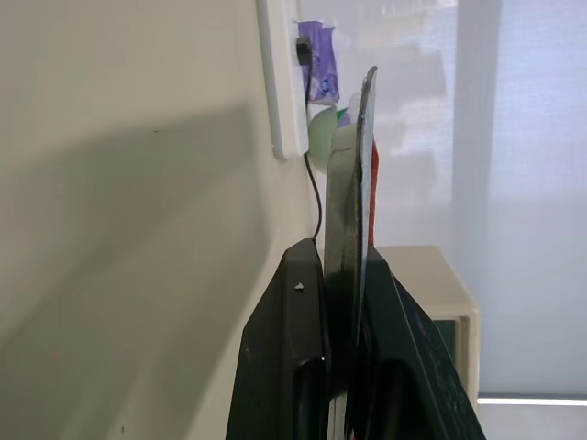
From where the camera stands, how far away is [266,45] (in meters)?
0.34

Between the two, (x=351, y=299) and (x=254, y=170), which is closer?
(x=351, y=299)

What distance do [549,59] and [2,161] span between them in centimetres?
89.2

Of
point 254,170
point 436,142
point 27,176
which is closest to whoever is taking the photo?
point 27,176

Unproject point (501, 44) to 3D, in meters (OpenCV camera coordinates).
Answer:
(0.403, -0.345, 0.697)

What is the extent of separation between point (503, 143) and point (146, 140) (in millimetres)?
807

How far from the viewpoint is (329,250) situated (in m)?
0.07

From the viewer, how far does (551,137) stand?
0.74m

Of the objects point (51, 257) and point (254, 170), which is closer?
point (51, 257)

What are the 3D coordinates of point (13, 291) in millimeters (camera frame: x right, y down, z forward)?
(-62, 15, 78)

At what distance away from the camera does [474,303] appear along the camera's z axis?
356 mm

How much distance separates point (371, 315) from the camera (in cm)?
6.5

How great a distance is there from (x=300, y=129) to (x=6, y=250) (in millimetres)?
326

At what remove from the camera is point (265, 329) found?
0.216 feet

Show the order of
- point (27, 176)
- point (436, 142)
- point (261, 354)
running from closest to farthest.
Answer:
point (261, 354), point (27, 176), point (436, 142)

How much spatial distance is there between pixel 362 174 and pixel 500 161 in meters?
0.83

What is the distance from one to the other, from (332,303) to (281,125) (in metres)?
0.31

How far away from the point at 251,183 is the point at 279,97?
12.2 centimetres

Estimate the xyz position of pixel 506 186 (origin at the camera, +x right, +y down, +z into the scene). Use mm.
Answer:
(463, -76, 783)

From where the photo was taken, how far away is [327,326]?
2.53 inches

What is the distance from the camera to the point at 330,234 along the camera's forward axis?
73mm

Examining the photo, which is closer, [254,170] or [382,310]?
[382,310]

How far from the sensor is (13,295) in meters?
0.08
